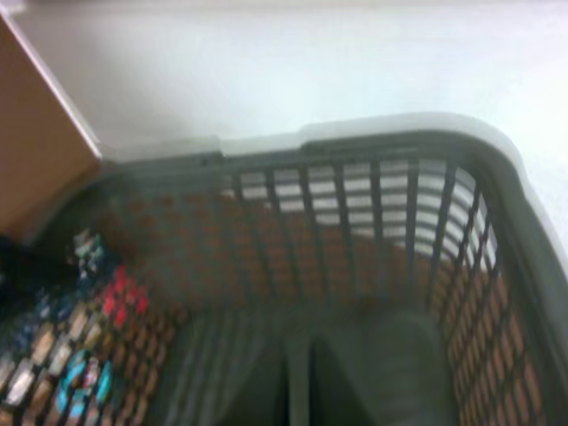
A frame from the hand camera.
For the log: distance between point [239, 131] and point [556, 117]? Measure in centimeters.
About 46.0 centimeters.

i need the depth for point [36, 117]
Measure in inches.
About 35.6 inches.

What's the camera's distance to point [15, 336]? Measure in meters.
About 0.318 meters.

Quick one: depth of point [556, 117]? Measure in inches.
About 14.4 inches.

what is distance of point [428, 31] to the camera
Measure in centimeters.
About 38.1 centimeters.

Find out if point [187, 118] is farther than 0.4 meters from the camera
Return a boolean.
True

